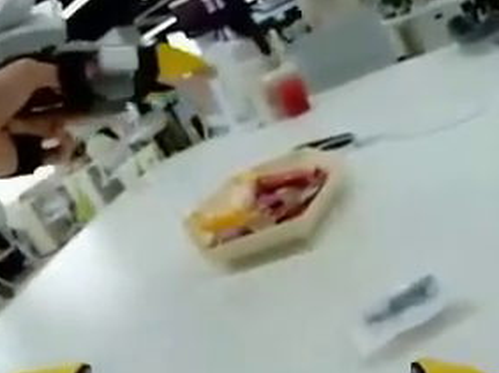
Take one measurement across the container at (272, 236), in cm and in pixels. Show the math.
Physical size ≈ 18.4 cm
Opposite edges: (193, 240), (342, 177)
Apparent size = √((342 - 193)² + (240 - 177)²) = 162 px
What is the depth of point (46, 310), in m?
0.532
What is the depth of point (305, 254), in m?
0.348
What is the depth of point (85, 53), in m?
0.258
